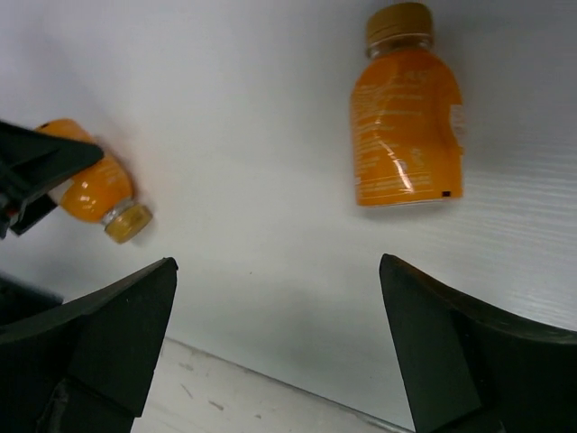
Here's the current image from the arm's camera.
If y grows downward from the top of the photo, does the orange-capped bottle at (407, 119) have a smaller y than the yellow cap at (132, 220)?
yes
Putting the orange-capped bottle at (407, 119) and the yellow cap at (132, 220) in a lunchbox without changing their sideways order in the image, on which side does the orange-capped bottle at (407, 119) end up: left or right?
right
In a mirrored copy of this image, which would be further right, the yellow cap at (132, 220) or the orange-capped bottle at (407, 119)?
the yellow cap
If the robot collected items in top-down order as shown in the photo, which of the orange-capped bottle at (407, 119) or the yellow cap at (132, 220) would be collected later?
the yellow cap
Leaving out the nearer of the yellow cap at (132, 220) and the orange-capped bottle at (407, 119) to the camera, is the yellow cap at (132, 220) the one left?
yes
